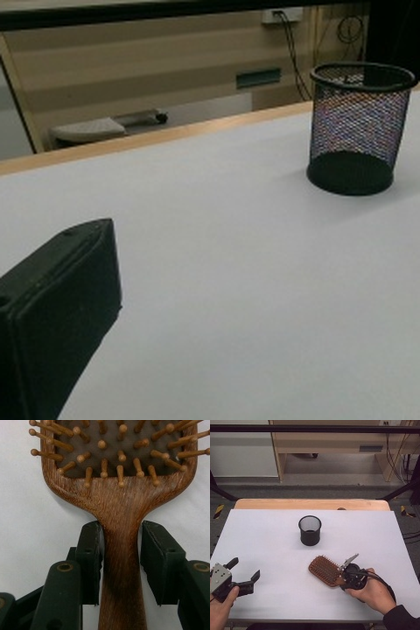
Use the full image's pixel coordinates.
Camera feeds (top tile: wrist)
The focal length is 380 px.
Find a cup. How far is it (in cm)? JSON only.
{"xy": [357, 126], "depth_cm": 30.7}
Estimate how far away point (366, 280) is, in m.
0.25
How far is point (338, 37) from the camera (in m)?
1.68
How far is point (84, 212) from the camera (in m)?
0.33
